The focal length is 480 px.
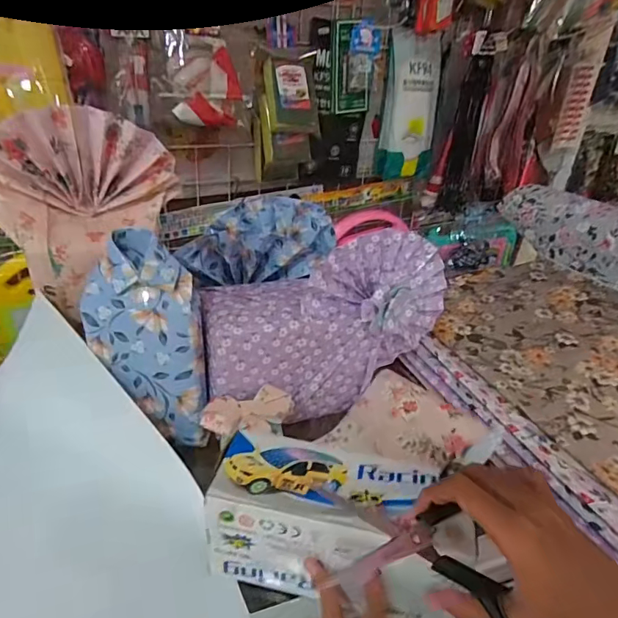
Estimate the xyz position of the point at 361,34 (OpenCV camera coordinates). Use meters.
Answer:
(0.080, -0.419, 0.740)

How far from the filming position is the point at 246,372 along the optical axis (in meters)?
0.476

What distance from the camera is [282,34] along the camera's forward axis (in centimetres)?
73.6

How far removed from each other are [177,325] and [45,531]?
233mm

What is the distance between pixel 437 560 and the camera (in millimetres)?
277

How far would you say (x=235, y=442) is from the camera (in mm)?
400

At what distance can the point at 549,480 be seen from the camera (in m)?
0.450

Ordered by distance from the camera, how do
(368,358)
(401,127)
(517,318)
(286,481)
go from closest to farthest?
(286,481) < (368,358) < (517,318) < (401,127)

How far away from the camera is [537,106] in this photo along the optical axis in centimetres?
95.5

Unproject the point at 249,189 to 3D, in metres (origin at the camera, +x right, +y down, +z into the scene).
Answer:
(-0.104, -0.209, 0.850)

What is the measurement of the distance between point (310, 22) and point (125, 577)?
2.580 ft

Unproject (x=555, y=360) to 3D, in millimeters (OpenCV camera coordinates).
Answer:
(297, 62, 583)

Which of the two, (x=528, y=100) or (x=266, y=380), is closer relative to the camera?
(x=266, y=380)

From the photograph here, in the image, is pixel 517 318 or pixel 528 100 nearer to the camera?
pixel 517 318

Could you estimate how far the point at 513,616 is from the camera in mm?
267

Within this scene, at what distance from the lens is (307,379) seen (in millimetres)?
509

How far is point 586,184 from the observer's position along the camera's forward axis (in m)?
1.593

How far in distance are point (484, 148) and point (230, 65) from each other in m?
0.538

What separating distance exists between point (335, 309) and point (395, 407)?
4.89 inches

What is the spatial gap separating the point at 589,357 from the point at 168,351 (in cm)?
49.3

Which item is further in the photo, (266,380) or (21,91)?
(21,91)

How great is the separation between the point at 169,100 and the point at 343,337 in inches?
17.85

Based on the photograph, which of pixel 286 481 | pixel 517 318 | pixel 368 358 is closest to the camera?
pixel 286 481
